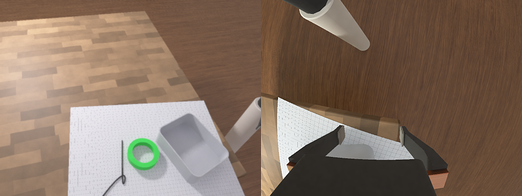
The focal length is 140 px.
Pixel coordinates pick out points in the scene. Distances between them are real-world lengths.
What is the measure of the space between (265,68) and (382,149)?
1264 mm

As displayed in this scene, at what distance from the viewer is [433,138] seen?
3.314 feet

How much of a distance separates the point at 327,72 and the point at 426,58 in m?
0.684

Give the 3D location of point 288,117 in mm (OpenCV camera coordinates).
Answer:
(-274, 49, 290)

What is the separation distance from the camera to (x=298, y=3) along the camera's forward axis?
0.520 ft

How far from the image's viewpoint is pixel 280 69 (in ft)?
2.772

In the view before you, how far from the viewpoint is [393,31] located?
0.832 meters

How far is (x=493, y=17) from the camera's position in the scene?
0.803m

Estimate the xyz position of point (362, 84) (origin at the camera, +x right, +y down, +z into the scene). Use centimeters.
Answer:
(-19.5, -9.2, 90.2)

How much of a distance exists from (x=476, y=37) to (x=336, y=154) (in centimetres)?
113.6

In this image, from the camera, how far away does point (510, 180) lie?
1.270 meters

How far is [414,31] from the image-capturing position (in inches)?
32.87

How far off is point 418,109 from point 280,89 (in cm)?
112.6

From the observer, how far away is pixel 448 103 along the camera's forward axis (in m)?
0.952

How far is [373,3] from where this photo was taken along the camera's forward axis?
780mm

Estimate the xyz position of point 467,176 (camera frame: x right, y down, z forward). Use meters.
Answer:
(0.813, 0.821, 1.141)
